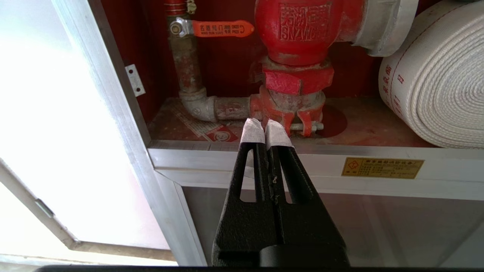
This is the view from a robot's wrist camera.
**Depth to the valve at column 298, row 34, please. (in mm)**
260 mm

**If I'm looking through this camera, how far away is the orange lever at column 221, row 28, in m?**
0.275 m

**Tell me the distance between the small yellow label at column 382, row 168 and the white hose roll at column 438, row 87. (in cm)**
11.3 cm

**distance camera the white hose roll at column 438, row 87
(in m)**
0.279 m

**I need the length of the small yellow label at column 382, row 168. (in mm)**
93 mm

